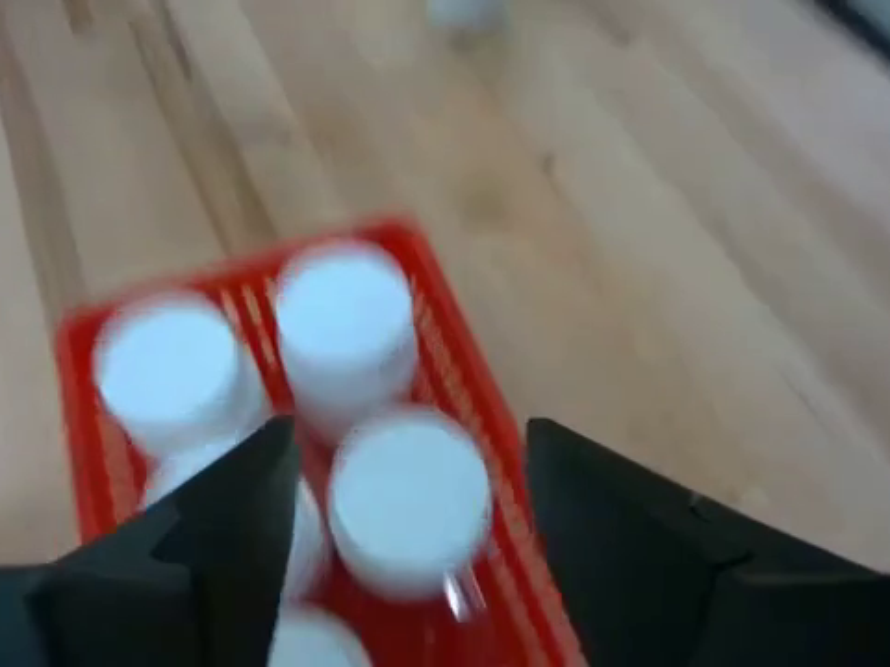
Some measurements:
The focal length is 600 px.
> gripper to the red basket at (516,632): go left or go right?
Right
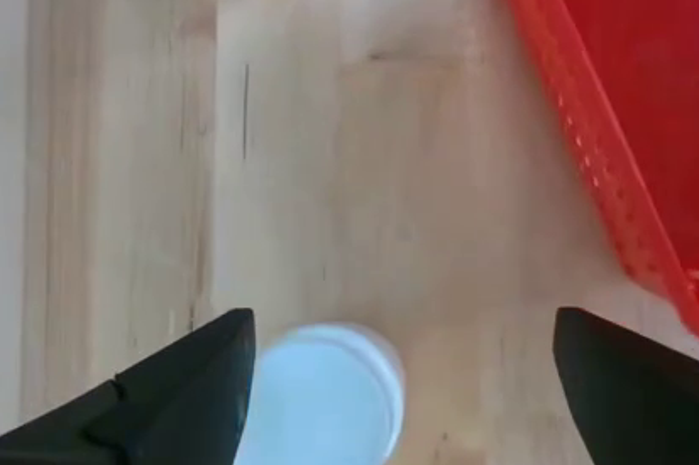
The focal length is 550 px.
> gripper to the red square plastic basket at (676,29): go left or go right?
Right
